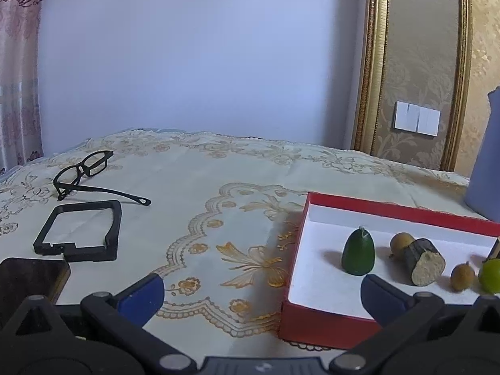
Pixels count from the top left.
### Should a centred tool travel away from or towards the left side of the frame to grab the dark green fruit at column 357, row 260?
Away from.

### If the two vertical halves of the frame changed places, would the dark green fruit at column 357, row 260 be found to the right of the centre line?
No.

